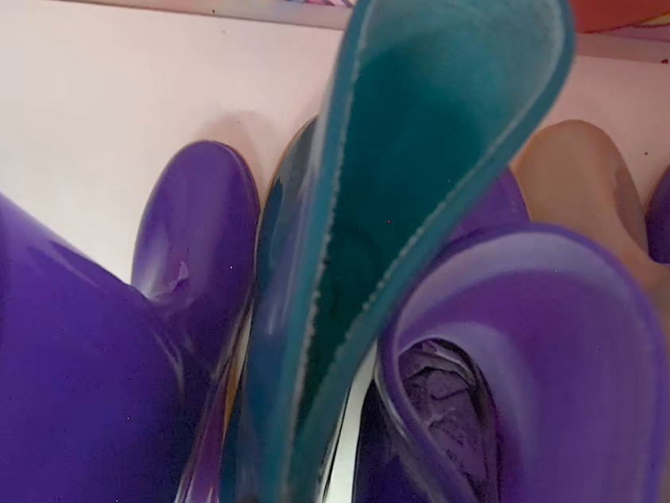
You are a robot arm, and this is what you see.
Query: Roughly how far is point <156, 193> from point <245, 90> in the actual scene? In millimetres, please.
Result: 110 mm.
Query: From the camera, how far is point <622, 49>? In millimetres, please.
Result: 433 mm.
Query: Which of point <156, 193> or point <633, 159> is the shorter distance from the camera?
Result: Point <156, 193>.
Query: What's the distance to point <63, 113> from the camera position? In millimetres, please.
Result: 392 mm.
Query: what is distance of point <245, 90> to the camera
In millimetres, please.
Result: 405 mm.
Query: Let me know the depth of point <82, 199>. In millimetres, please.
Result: 379 mm.
